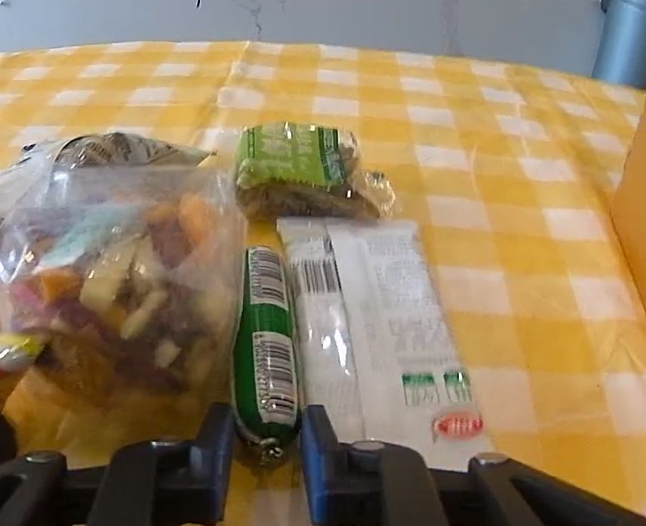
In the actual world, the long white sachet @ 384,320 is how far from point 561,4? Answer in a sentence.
The distance of the long white sachet @ 384,320 from point 561,4 is about 152.2 cm.
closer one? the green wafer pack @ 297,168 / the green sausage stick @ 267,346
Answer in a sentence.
Between the green wafer pack @ 297,168 and the green sausage stick @ 267,346, the one closer to the camera is the green sausage stick.
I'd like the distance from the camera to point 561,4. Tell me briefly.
Point 561,4 lies at roughly 135.8 cm from the camera.
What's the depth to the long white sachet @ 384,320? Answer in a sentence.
The depth at the long white sachet @ 384,320 is 19.7 cm.
